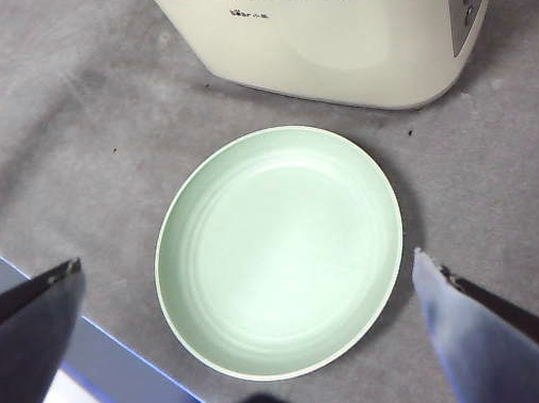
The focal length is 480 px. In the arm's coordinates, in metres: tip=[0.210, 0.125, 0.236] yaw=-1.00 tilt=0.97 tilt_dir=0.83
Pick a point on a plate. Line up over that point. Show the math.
Plate: pixel (279, 250)
Spot straight below the gripper: (376, 390)
Gap right in the image ≈ -0.063 m
Gap up in the image ≈ 0.104 m
Image right, in the arm's axes = (cos(yaw), sin(yaw)) = (cos(-1.00), sin(-1.00)) = (0.540, -0.841)
Image up, in the arm's axes = (-sin(yaw), cos(yaw)) = (0.841, 0.540)
Move = gap right · image right + gap up · image up = -0.063 · (0.540, -0.841) + 0.104 · (0.841, 0.540) = (0.053, 0.109) m
Target = tip + move = (0.210, 0.125) + (0.053, 0.109) = (0.263, 0.234) m
Length of the move = √(0.053² + 0.109²) = 0.121 m
Lined up before moving (within 0.02 m)? 0.121 ≥ 0.02, so no
